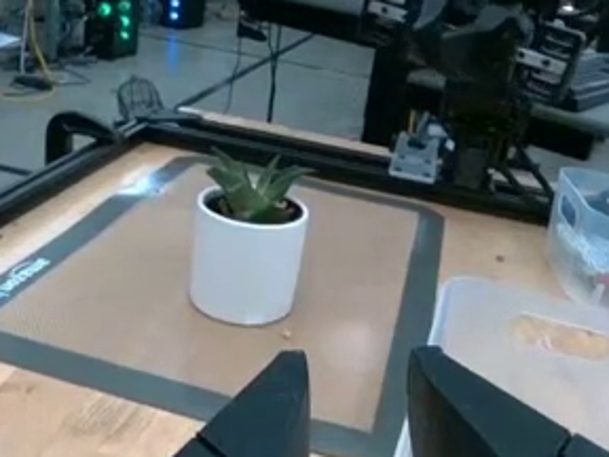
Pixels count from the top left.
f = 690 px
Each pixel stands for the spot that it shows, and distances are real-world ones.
distance from point (601,136) to point (51,178) is roughly thirty-one inches
distance from point (13,39) to point (330,254) is roughly one hundred forty-five inches
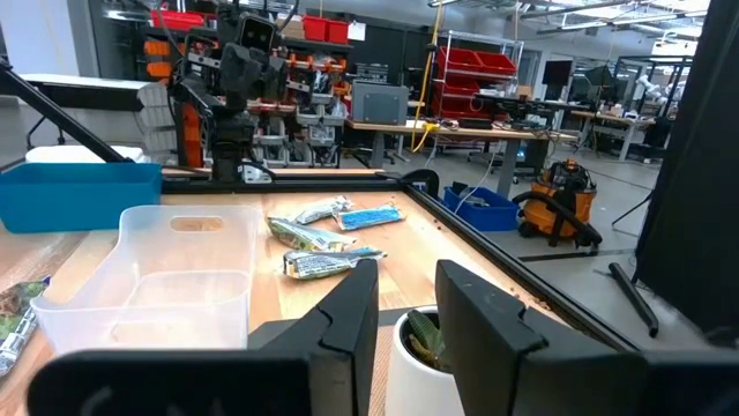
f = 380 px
distance from point (636,307) to point (470,59) is roughly one hundred forty-four inches
distance from point (373,113) to point (561,257) is roughly sixty-three inches
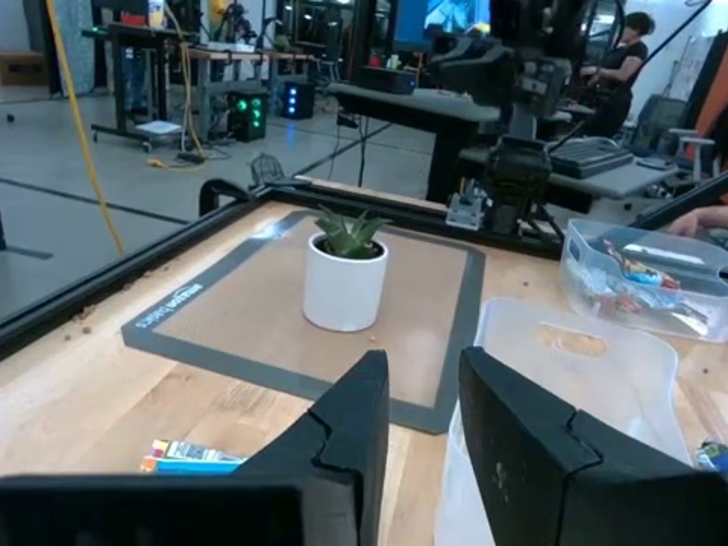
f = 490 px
distance from point (270,31) to point (548,246) is roughly one hundred seventy-one inches
distance from point (164,243) to point (9,119) is roughly one hundred ninety-five inches
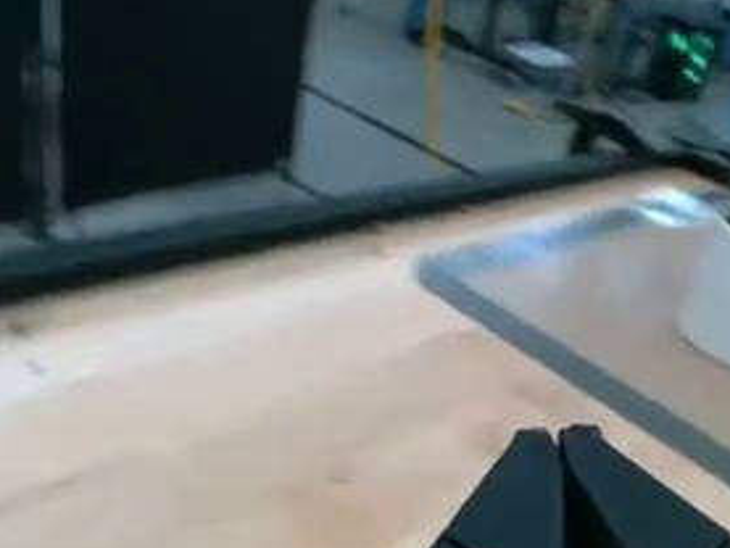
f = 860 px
distance from point (388,133) to point (254,346) is roughly one hundred twenty-two inches
distance from point (401,14) to point (25,206) is roughly one hundred thirty inches
